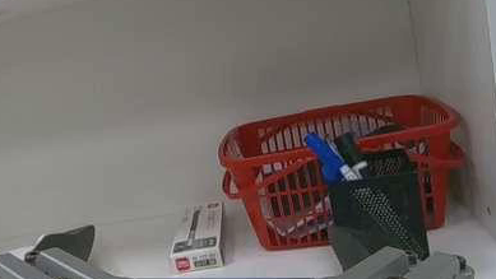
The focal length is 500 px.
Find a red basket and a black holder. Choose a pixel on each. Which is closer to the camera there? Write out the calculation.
Red basket: at (274, 171), depth ~ 50.6 cm
Black holder: at (376, 209), depth ~ 40.8 cm
Compare the depths: 40.8 < 50.6
Closer to the camera: black holder
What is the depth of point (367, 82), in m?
0.638
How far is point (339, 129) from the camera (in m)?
0.645
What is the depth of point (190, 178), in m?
0.704
